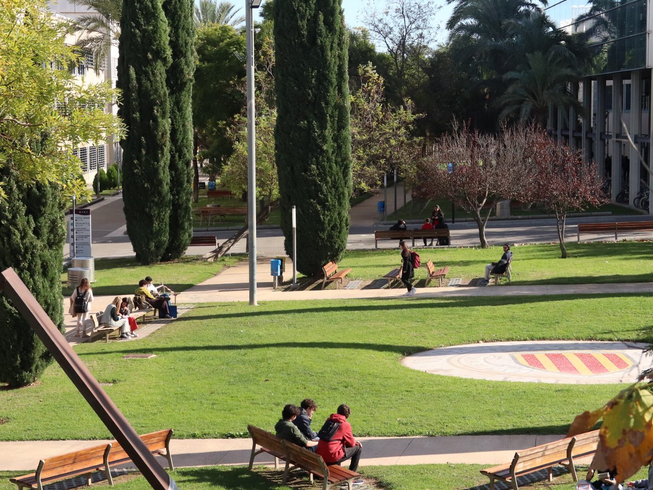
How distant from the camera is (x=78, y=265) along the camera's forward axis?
29.2 meters

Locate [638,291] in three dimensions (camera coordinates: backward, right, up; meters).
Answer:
(-24.32, 8.01, -1.20)

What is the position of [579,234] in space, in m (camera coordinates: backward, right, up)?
(-37.94, 10.16, 0.40)

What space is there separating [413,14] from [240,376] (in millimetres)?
50871

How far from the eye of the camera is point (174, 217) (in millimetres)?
34069

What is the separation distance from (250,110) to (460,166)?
13051mm

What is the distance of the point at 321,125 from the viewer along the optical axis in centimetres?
2874

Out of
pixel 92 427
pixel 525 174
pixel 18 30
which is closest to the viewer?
pixel 18 30

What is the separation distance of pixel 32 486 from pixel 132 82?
23.2 m

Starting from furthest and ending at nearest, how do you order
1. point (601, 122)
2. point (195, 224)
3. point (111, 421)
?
point (601, 122)
point (195, 224)
point (111, 421)

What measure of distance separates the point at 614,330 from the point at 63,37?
13.1 metres

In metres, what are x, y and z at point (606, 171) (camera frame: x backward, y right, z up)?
(-58.38, 17.27, 4.50)

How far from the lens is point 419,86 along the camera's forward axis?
63.0 meters

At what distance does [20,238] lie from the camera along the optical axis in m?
16.0

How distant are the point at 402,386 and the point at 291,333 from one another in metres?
5.23

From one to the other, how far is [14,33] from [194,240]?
25095 millimetres

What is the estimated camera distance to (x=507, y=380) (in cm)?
1644

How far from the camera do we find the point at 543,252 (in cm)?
3388

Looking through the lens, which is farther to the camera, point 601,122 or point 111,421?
point 601,122

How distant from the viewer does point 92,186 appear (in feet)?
221

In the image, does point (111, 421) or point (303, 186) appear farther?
point (303, 186)

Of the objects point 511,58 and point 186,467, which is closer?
point 186,467

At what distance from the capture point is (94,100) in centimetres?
1247
